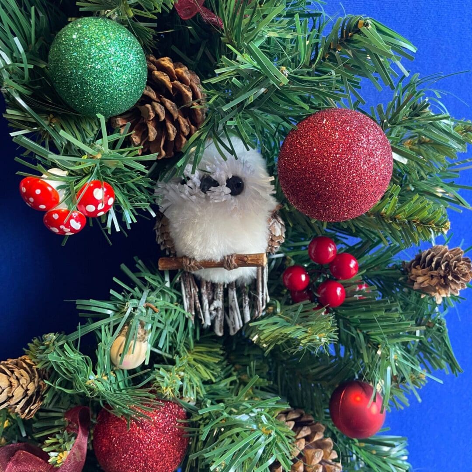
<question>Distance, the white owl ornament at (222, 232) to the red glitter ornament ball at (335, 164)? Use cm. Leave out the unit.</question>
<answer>9.4</answer>
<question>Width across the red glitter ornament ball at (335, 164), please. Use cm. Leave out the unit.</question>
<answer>6.0</answer>
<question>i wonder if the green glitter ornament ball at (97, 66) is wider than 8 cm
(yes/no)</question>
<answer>no</answer>
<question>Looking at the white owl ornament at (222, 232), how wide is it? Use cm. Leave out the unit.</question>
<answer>7.7</answer>
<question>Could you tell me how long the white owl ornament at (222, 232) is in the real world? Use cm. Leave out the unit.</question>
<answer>11.8</answer>
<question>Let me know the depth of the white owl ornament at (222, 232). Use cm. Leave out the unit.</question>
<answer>41.5</answer>
